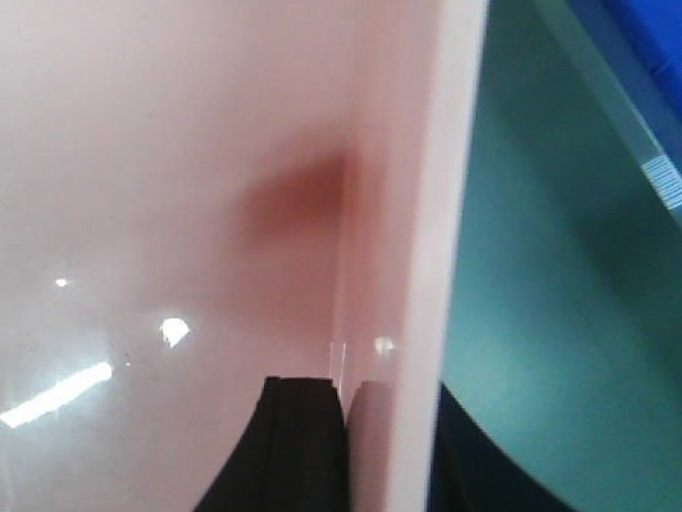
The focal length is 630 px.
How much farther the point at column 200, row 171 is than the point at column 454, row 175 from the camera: 112 mm.
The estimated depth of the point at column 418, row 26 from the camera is 94 mm.
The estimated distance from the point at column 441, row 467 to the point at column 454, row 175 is 37 mm.
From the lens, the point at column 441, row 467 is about 79 mm away.
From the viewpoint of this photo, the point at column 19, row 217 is 191 mm away.
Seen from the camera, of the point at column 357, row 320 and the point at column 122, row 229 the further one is the point at column 122, row 229.
